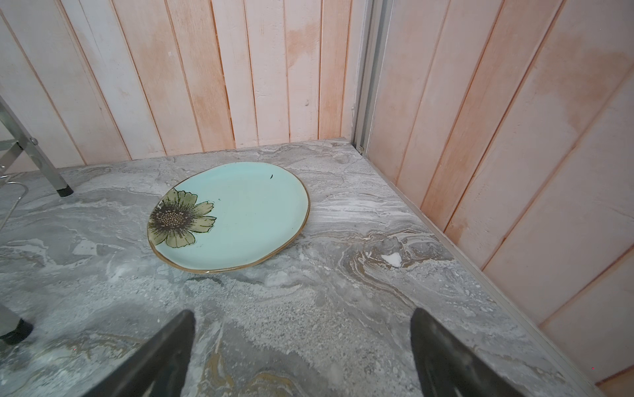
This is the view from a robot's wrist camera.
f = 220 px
Along the gripper's pointing direction, the blue plate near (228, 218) lies ahead of the fingertips by 0.195 m.
With the gripper as reference, the blue plate sits to the left.
